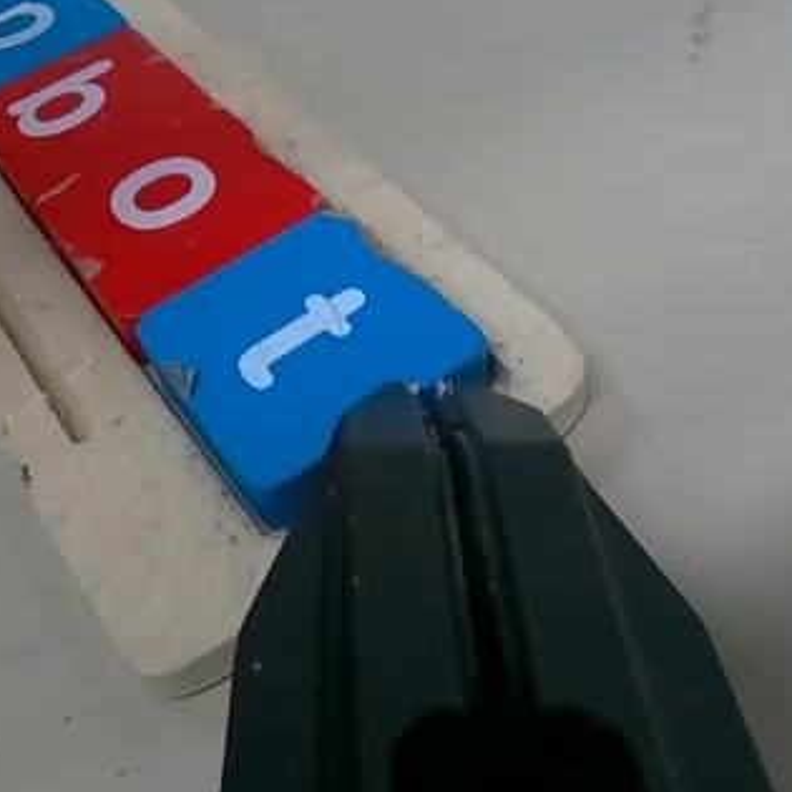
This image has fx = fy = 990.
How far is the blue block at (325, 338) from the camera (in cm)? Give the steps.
Real span: about 3.1 cm
Opposite edges: (199, 433), (411, 276)
Apparent span = sqrt((411 - 199)^2 + (433 - 276)^2) = 264 px
Depth = focal length * real span / apparent span = 990 * 3.1 / 264 = 11.6 cm
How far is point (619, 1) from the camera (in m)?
0.156
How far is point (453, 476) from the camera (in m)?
0.080
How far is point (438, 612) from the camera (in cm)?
6.5
